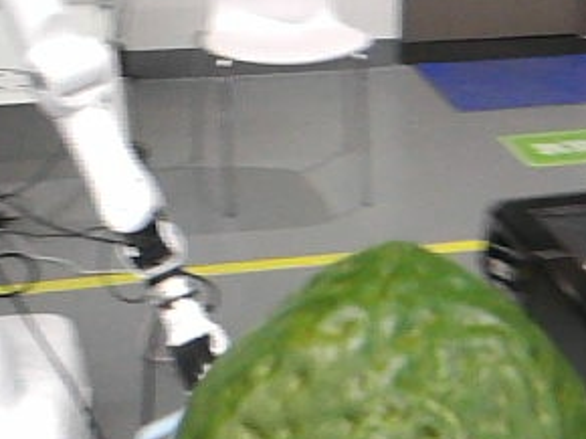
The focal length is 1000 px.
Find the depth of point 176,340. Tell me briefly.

Around 140.2 cm.

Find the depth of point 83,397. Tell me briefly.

Around 173.0 cm.

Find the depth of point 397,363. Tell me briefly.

Around 9.7 cm.

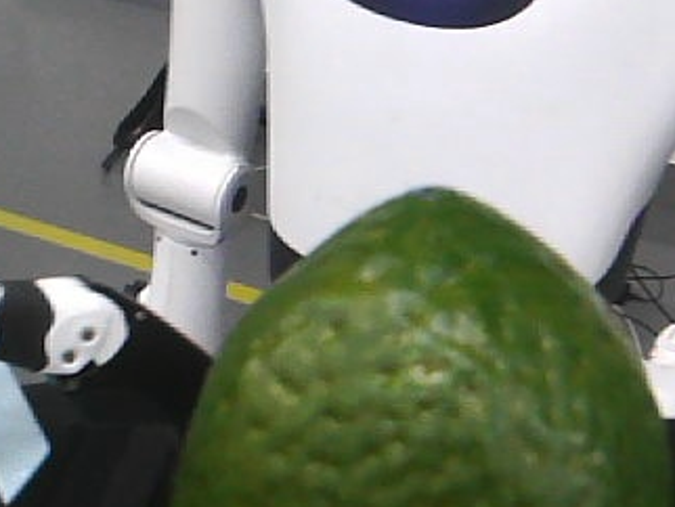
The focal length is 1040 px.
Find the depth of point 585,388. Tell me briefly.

Around 9.5 cm.

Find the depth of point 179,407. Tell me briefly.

Around 46.4 cm.

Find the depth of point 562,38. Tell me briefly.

Around 59.2 cm.

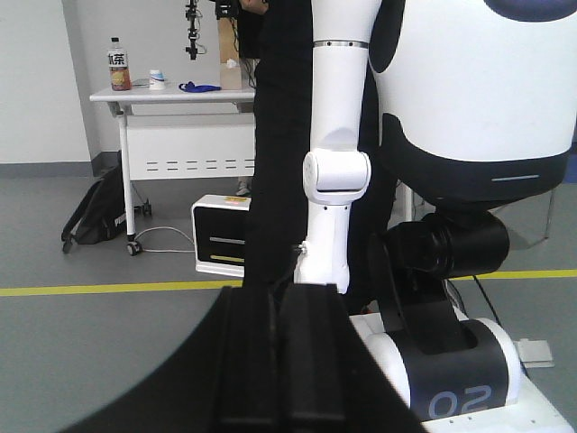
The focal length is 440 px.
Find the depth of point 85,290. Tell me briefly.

Around 192.4 cm.

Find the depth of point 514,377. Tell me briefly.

Around 61.7 cm.

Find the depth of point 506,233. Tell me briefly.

Around 69.8 cm.

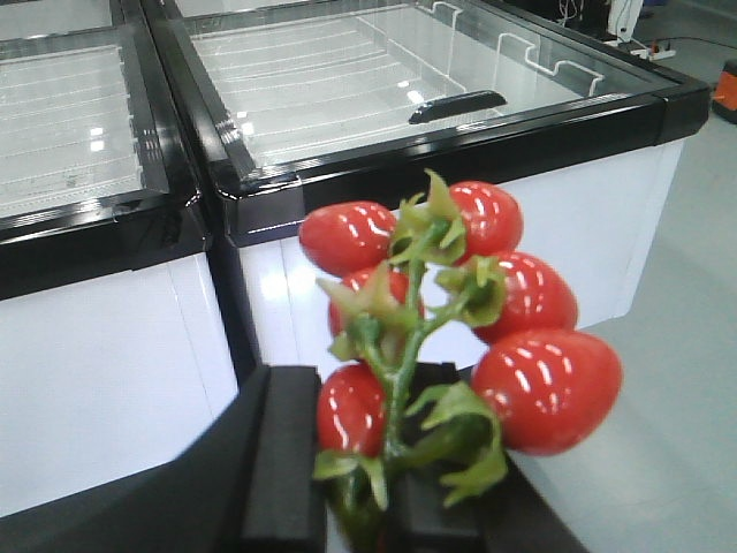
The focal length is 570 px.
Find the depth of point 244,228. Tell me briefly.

Around 74.6 cm.

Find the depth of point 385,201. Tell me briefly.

Around 79.4 cm.

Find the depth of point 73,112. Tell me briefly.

Around 101.3 cm.

